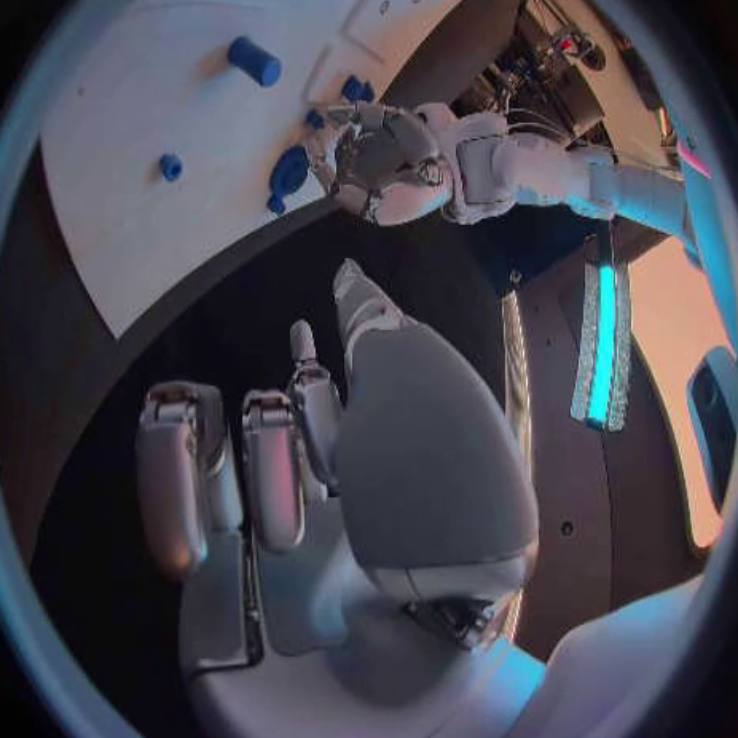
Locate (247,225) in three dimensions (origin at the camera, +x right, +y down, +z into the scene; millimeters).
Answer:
(-158, -152, 230)

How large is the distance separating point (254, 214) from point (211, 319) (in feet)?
0.468

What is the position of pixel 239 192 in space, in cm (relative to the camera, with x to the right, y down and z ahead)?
(-13.7, -15.3, 17.4)

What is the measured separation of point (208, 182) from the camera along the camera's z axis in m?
0.127

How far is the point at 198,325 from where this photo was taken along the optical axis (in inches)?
9.90

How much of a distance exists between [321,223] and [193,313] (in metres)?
0.337

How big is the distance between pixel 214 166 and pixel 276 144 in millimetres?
74

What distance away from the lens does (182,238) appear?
0.468ft

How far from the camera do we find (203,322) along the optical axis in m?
0.257

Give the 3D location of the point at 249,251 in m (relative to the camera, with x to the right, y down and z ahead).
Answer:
(-0.203, -0.162, 0.309)

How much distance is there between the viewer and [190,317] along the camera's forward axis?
241 mm

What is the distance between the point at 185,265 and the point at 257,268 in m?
0.168

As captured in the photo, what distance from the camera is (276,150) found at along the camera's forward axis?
6.74 inches

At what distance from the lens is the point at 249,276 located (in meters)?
0.319

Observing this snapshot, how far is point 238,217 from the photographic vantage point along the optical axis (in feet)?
0.663

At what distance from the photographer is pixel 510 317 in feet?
7.315
